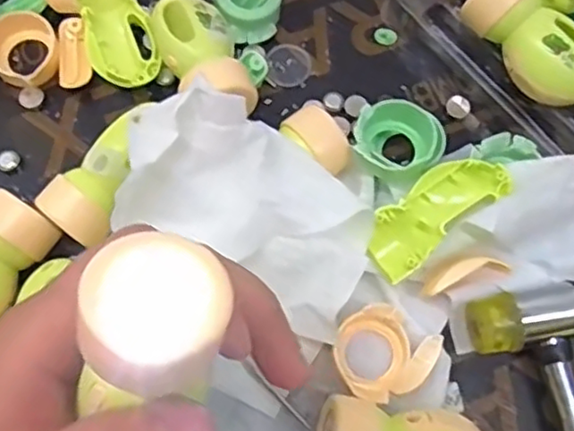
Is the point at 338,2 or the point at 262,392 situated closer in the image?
the point at 262,392

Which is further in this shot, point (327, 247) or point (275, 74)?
point (275, 74)

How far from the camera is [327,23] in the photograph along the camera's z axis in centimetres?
34.1

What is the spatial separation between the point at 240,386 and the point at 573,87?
198mm

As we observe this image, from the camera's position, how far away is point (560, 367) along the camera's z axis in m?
0.27

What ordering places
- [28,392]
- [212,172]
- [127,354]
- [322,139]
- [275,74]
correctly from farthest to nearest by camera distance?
1. [275,74]
2. [322,139]
3. [212,172]
4. [28,392]
5. [127,354]

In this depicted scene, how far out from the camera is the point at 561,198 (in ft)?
0.90

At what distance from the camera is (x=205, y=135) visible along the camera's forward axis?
0.840 feet

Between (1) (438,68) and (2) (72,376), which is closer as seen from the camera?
(2) (72,376)

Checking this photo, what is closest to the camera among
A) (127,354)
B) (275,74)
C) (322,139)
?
(127,354)

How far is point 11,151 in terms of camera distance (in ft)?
1.03

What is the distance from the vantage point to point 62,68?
322 millimetres

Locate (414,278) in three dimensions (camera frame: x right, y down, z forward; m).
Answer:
(0.056, 0.028, 0.294)

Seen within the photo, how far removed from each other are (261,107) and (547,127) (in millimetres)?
140

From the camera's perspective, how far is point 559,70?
29.0 centimetres

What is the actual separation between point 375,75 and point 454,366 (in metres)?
0.15

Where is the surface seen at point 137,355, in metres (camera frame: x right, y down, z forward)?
(-0.029, 0.027, 0.129)

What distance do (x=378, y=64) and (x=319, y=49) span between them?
0.03 metres

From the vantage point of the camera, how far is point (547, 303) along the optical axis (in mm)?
275

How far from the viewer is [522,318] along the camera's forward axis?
273 millimetres

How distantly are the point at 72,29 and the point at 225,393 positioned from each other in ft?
0.62

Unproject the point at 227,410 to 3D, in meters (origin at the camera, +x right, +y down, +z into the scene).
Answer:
(-0.025, 0.081, 0.278)

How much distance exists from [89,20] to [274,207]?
145mm
